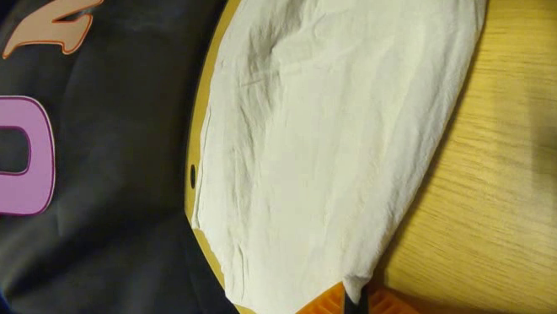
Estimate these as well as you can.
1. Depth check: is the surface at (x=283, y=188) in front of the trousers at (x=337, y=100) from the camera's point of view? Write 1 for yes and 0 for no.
0
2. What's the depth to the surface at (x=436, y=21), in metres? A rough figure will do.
0.09
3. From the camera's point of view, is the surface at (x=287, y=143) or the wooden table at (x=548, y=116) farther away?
surface at (x=287, y=143)
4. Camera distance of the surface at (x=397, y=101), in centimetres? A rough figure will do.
11
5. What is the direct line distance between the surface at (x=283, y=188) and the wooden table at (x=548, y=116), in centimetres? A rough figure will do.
18
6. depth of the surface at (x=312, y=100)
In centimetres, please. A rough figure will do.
18
